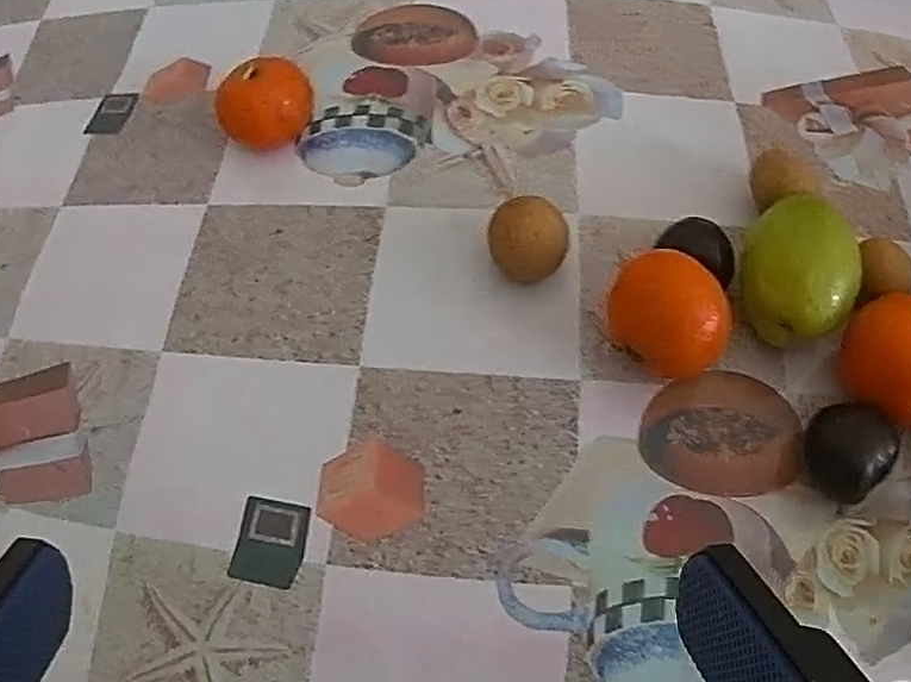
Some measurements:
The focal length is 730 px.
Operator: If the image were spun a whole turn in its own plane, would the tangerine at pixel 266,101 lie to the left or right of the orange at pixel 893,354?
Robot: left
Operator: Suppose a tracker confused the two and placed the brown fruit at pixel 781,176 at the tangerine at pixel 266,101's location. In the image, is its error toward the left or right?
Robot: left
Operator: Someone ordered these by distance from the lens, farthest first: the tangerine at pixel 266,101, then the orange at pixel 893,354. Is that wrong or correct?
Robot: correct
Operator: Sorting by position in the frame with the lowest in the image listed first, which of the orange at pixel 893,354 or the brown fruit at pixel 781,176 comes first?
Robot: the orange
